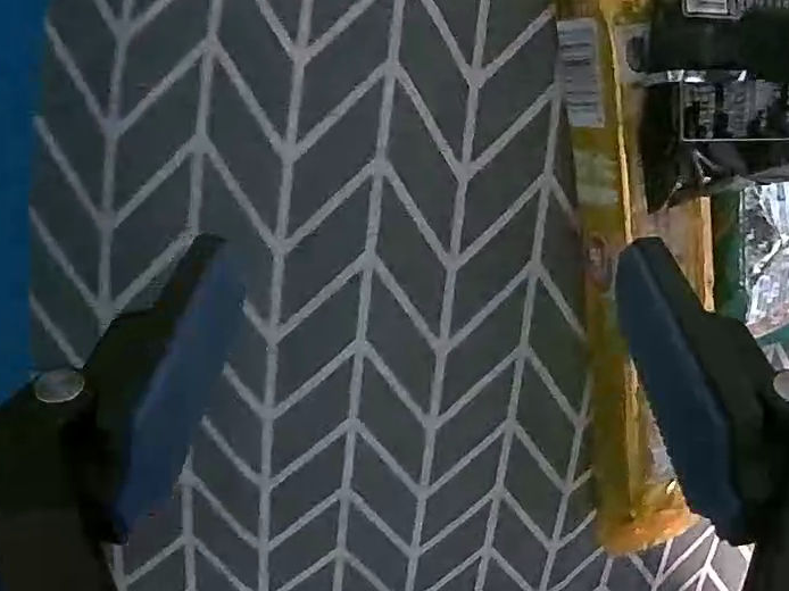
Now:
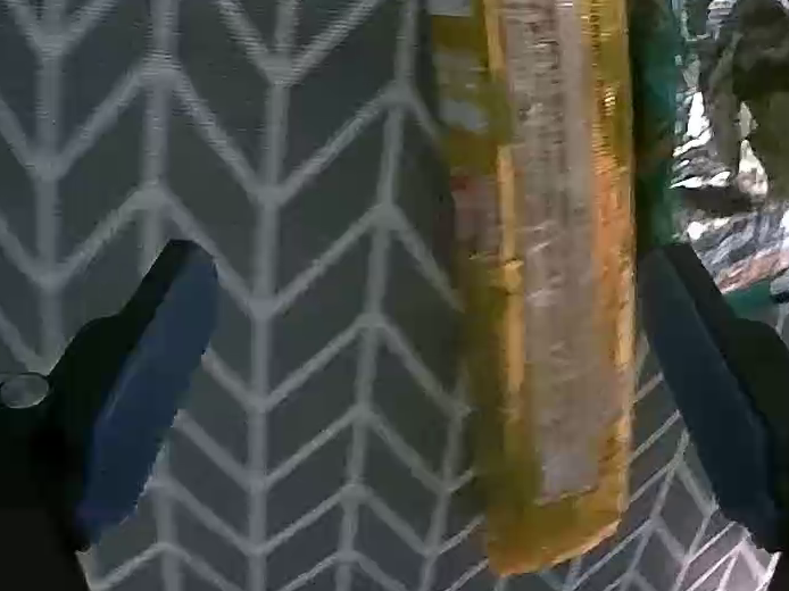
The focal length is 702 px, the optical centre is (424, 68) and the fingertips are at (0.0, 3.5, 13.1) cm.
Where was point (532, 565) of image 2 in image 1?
[632, 554]
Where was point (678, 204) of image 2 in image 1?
[743, 255]
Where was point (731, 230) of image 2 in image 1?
[779, 276]
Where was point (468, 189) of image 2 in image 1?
[603, 245]
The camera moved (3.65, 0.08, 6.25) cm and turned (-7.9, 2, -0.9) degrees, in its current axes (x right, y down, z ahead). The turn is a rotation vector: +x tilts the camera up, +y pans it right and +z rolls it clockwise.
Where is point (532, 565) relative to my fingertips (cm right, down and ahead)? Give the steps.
Same point in image 1: (632, 554)
Lens distortion: too large to triangulate
Depth ~ 16.0 cm
Right of the camera ~ 3.1 cm
Down from the camera ~ 14.0 cm
From the fingertips = (right, down, depth) - fingertips = (3.1, 14.0, 16.0) - (0.0, 3.5, 13.1) = (3.1, 10.5, 2.9) cm
Between the fingers? no
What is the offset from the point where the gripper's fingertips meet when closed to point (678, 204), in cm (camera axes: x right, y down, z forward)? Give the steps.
Same point in image 1: (743, 255)
Lens distortion: too large to triangulate
Depth ~ 15.9 cm
Right of the camera ~ 6.1 cm
Down from the camera ~ 3.3 cm
From the fingertips = (right, down, depth) - fingertips = (6.1, 3.3, 15.9) - (0.0, 3.5, 13.1) = (6.1, -0.2, 2.8) cm
Between the fingers? no
